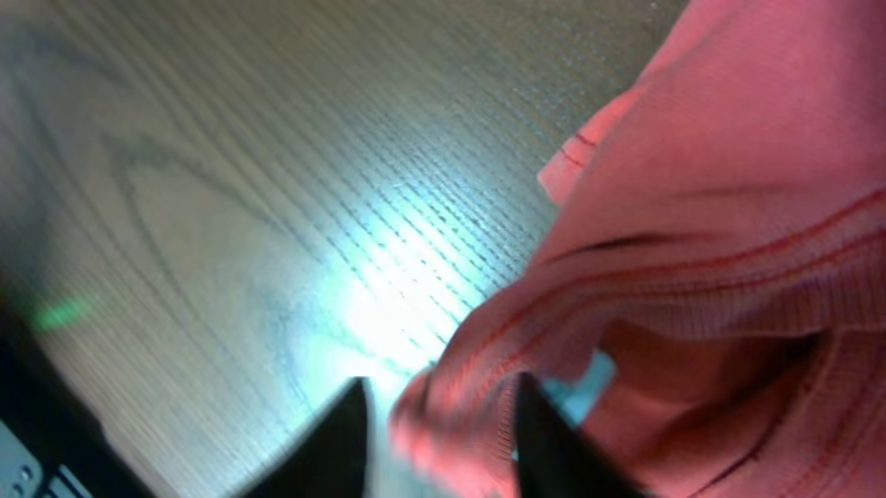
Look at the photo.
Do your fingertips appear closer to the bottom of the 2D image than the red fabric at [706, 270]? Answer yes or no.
Yes
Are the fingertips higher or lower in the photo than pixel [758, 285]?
Lower
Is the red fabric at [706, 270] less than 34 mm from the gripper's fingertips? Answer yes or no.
No
